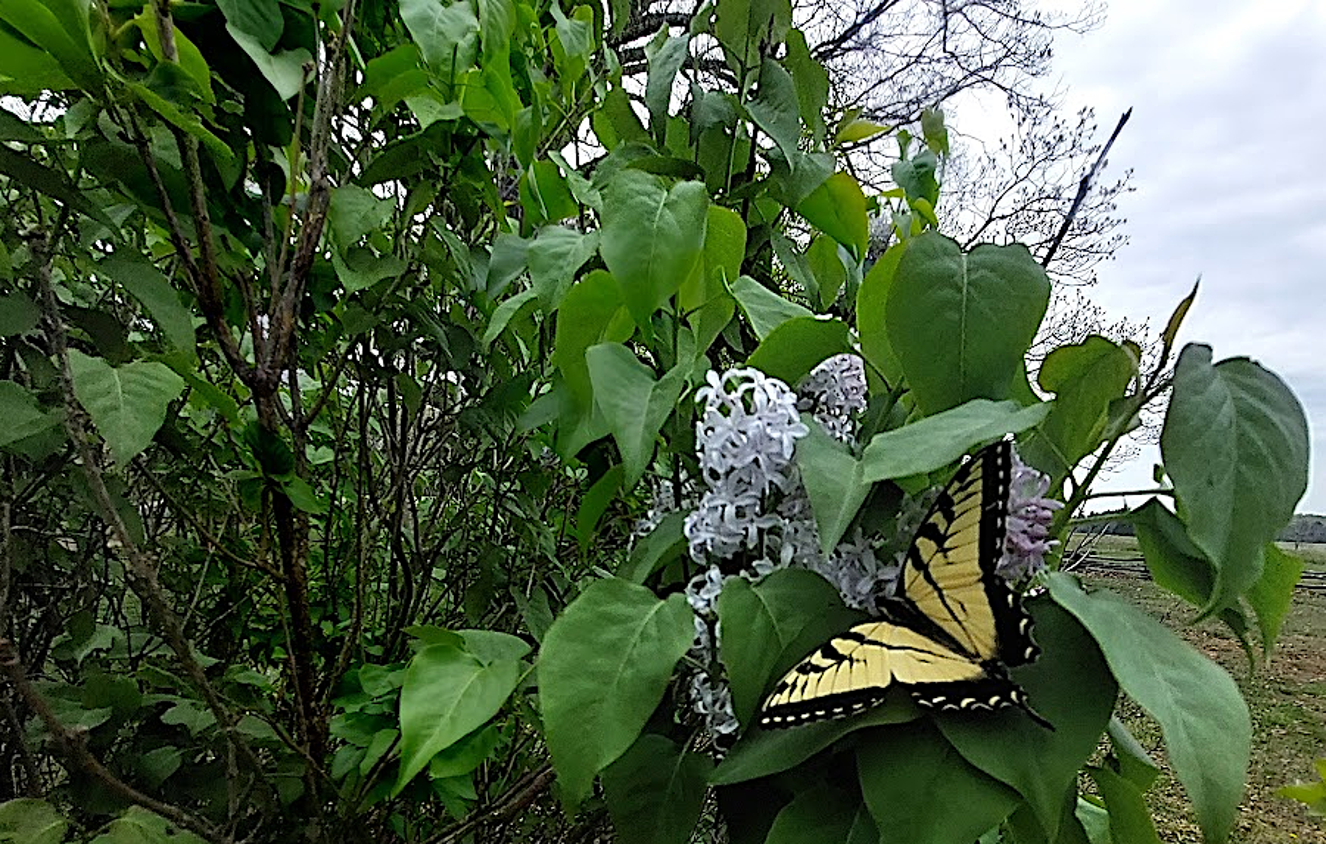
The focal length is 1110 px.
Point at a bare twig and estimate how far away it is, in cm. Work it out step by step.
Location: (1083, 190)
Opposite edges: (1042, 265), (1129, 109)
Apparent size = sqrt((1129 - 1042)^2 + (265 - 109)^2) = 179 px
Real size: about 6.2 cm
Depth = focal length * real size / apparent size = 1110 * 6.2 / 179 = 38.4 cm
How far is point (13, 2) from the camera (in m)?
0.32
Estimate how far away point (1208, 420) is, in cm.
28.7
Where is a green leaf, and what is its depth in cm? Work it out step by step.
Location: (1232, 463)
Opposite edges: (1229, 360), (1241, 592)
Apparent size = sqrt((1241 - 1229)^2 + (592 - 360)^2) = 232 px
Real size: about 6.0 cm
Depth = focal length * real size / apparent size = 1110 * 6.0 / 232 = 28.7 cm
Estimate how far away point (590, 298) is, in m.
0.36
